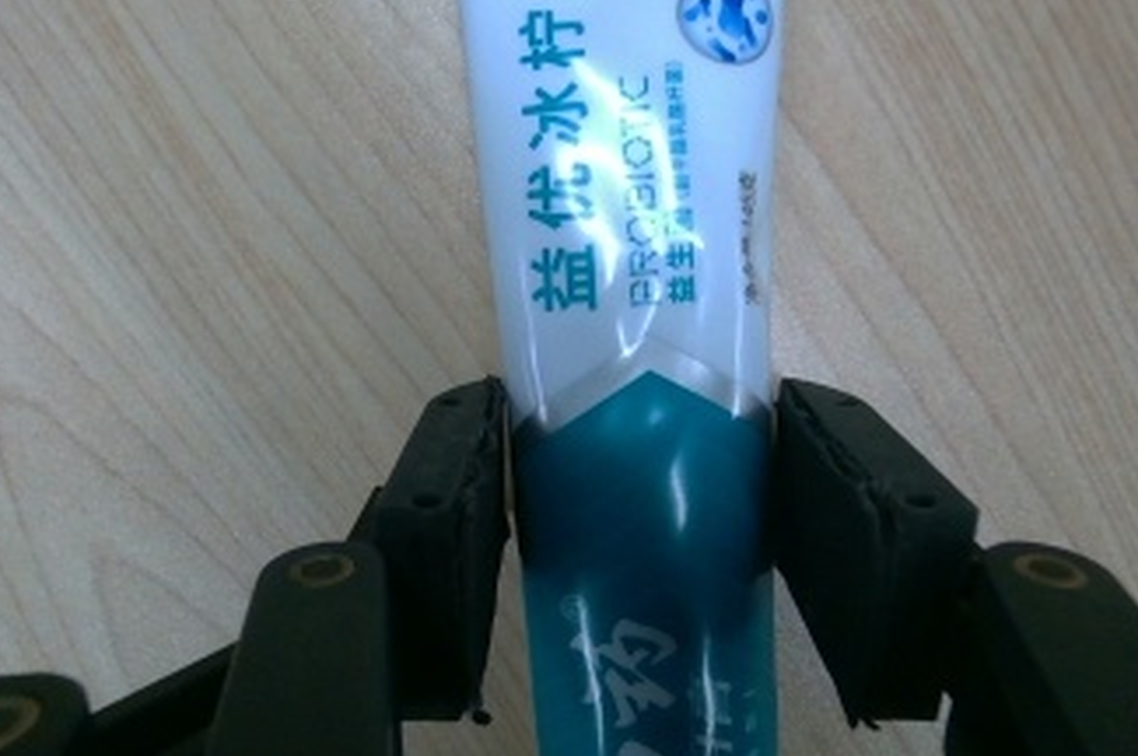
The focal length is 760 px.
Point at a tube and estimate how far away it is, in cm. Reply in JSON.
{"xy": [621, 61], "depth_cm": 9.3}
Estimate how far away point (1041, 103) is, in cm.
10.8
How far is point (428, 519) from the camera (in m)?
0.069
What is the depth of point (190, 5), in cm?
10.5
